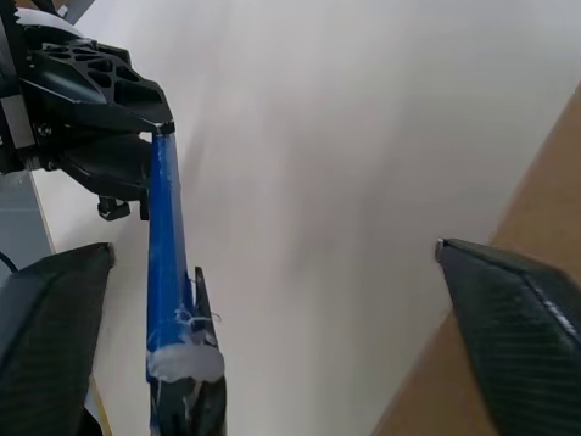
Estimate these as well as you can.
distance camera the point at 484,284 The point at 484,284 sits about 8.4 cm away.
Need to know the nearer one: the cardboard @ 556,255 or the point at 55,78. That's the cardboard @ 556,255.
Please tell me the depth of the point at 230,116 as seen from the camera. The point at 230,116 sits about 30.4 cm away.
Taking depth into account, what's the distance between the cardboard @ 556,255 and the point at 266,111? Around 20.5 cm.
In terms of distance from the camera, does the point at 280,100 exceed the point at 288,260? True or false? true
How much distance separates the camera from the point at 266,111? Depth: 28.7 cm.
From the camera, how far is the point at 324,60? It's roughly 28.1 cm from the lens.
